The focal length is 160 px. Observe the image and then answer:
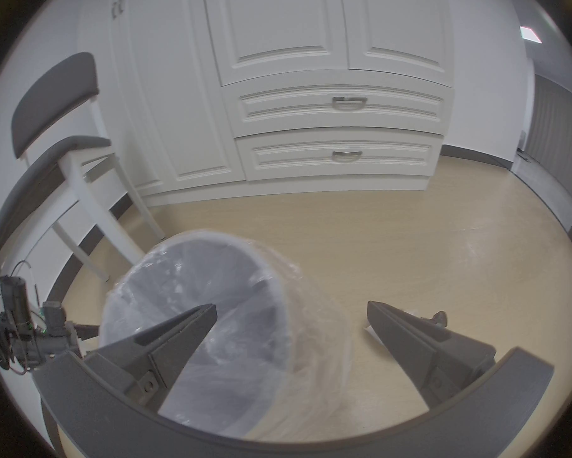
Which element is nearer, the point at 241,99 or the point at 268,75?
the point at 268,75

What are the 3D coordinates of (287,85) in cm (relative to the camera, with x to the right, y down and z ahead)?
(0.3, -42.7, 38.8)

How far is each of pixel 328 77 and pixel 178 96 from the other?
1.685 feet

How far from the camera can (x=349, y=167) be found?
570mm

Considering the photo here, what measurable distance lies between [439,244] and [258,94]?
0.73 m

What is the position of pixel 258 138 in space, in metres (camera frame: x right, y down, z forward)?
(-0.097, -0.317, 0.524)

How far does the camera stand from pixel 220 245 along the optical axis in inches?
7.18

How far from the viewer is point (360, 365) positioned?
23.8cm

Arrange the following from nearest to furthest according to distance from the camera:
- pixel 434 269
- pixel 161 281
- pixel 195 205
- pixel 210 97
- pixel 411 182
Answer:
pixel 161 281
pixel 434 269
pixel 210 97
pixel 411 182
pixel 195 205

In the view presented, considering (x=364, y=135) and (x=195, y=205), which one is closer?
(x=364, y=135)

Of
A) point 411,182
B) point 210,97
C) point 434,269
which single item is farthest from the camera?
point 411,182

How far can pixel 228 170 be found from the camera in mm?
630

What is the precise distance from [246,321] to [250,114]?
0.57m

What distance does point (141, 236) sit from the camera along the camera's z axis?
0.62 meters

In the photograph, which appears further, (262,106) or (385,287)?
(262,106)

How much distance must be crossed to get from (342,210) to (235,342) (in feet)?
1.74

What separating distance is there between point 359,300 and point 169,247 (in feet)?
1.24

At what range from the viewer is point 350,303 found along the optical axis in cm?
33.3

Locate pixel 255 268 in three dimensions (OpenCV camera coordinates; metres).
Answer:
(-0.029, 0.037, 0.151)

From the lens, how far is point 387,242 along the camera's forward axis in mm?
436

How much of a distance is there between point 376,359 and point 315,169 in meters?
0.60

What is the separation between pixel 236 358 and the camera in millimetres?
133

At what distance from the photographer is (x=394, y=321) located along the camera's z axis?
62mm
